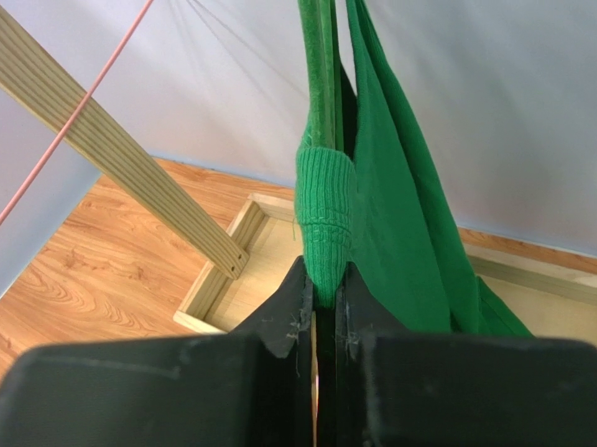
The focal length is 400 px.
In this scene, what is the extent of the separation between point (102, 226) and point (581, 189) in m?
0.838

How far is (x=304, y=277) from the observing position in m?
0.121

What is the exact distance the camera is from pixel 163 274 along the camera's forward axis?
72.6 cm

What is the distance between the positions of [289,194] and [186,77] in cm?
25.2

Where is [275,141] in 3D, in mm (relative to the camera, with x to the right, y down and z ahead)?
(-35, -129, 638)

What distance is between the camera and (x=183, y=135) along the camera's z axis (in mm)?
780

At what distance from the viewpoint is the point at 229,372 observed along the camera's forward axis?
0.034m

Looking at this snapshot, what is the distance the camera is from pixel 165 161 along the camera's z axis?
90.1 cm

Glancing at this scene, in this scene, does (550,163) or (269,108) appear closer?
(550,163)

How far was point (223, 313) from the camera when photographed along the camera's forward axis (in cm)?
63.3

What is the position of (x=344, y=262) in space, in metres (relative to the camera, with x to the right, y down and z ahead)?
(0.014, 0.012, 0.119)

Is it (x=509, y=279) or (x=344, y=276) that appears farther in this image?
(x=509, y=279)

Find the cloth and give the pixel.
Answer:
(400, 233)

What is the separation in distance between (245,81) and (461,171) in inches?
12.07

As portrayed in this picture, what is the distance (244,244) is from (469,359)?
64.6 centimetres

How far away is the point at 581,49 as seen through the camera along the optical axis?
29.8 centimetres

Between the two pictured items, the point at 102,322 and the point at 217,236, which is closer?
the point at 217,236

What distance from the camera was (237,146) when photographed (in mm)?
710
